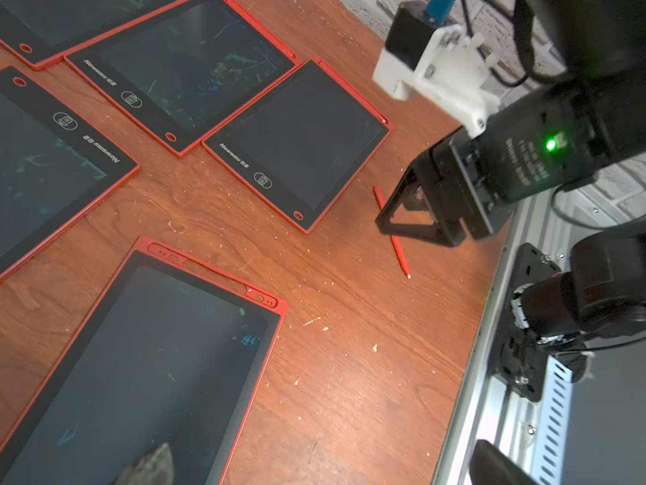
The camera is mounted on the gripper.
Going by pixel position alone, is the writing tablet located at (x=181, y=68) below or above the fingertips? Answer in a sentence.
In the 2D image, the writing tablet located at (x=181, y=68) is above the fingertips.
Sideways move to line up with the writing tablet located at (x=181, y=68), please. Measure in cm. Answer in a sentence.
The arm's lateral step to align the jaws with the writing tablet located at (x=181, y=68) is 15.5 cm to the left.
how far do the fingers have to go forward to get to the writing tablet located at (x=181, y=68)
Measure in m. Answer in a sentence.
The writing tablet located at (x=181, y=68) lies ahead of the gripper tips, along the gripper axis, by 0.328 m.
